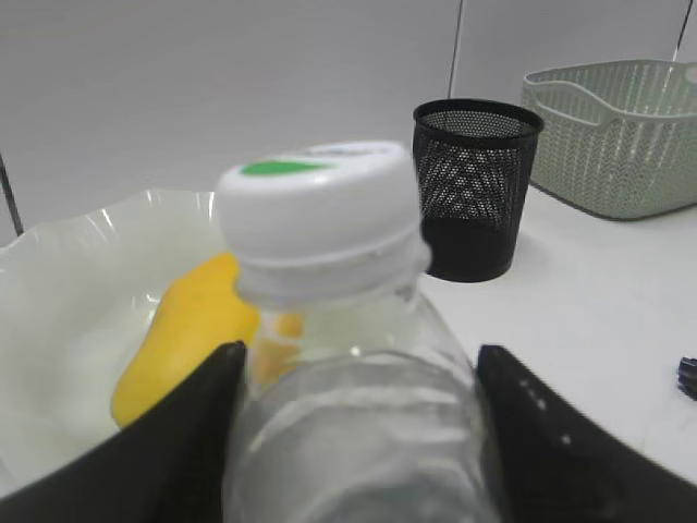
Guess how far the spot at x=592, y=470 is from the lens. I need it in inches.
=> 2.8
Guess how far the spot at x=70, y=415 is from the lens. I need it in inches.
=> 9.3
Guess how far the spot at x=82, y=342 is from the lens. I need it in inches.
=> 11.0
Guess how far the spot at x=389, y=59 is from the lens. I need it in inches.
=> 19.7
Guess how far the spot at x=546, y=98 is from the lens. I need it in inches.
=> 17.8
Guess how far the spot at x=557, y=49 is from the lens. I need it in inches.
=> 23.8
